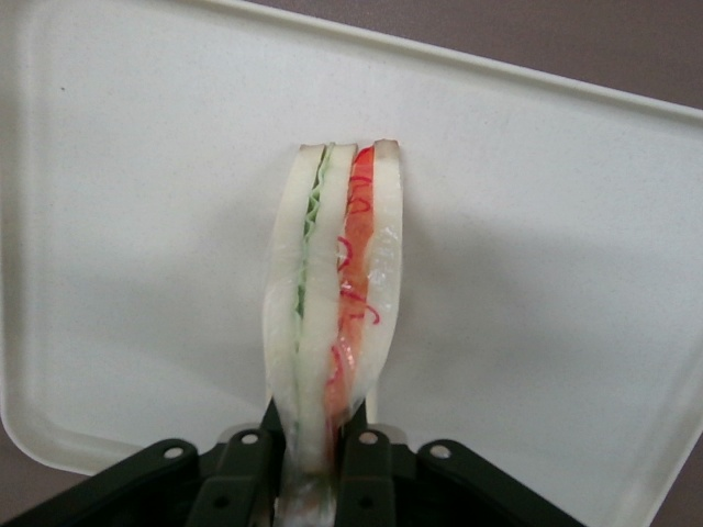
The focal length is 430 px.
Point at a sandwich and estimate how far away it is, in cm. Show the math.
Position in the image: (335, 298)
Edges: (262, 329), (392, 337)
Size in pixels = √((392 − 262)² + (337 − 329)²) = 130 px
Actual size ≈ 4.6 cm
Distance = focal length × actual size / size in pixels = 430 × 4.6 / 130 = 15.2 cm
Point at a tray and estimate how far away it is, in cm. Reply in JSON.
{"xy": [143, 220], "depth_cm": 21.7}
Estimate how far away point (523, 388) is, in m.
0.233
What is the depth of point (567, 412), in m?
0.236
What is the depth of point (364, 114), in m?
0.197
